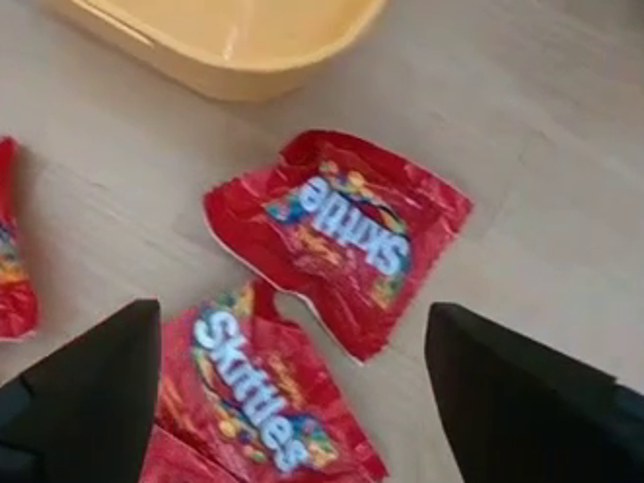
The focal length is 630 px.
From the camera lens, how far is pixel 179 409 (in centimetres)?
20.6

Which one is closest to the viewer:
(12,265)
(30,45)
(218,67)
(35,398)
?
(35,398)

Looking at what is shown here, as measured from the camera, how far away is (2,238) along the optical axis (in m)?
0.20

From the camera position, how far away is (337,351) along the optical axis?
22.4 centimetres

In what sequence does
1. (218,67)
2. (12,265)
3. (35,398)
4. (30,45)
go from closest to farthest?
(35,398) < (218,67) < (12,265) < (30,45)

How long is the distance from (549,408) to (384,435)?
0.510 feet

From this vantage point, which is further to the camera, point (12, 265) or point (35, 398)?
point (12, 265)

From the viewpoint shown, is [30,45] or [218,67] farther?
[30,45]

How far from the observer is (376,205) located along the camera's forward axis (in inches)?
8.48

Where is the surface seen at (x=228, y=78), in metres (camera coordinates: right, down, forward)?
(-0.026, -0.044, 0.168)

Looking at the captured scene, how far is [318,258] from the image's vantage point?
0.21 metres

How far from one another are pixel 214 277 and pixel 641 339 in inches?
5.97

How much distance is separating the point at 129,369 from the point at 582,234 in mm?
198

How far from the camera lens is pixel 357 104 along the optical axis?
23.2 cm

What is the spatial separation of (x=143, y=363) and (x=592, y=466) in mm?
56

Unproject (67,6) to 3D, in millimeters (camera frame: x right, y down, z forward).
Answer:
(-77, -71, 180)

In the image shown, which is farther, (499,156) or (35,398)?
(499,156)

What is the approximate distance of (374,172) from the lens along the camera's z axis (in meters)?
0.21

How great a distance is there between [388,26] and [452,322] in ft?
0.54

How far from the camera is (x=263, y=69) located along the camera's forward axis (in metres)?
0.15

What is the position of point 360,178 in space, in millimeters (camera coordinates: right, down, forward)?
(12, -21, 213)

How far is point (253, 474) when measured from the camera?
0.21m

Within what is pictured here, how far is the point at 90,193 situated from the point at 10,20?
0.237ft
